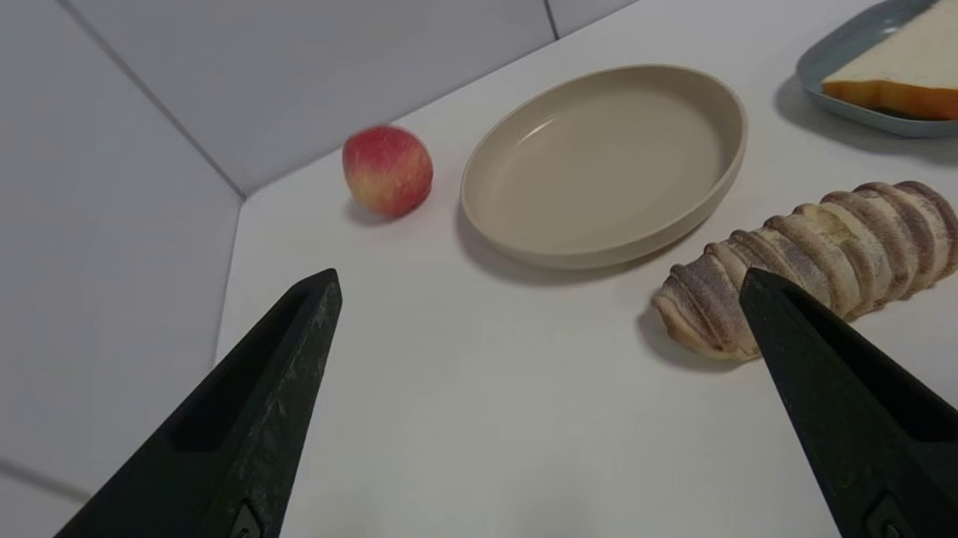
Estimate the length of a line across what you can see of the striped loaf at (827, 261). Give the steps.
Real size ≈ 14.7 cm
Opposite edges: (669, 335), (950, 205)
Apparent size = √((950 − 669)² + (335 − 205)²) = 310 px
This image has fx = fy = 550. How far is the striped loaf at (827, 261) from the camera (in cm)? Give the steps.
Depth = focal length × real size ÷ apparent size = 550 × 14.7 ÷ 310 = 26.1 cm
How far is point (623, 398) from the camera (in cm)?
30.4
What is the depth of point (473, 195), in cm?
42.8
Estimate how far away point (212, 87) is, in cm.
55.6
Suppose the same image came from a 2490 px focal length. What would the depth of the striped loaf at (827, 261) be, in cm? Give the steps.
Depth = focal length × real size ÷ apparent size = 2490 × 14.7 ÷ 310 = 118.1 cm
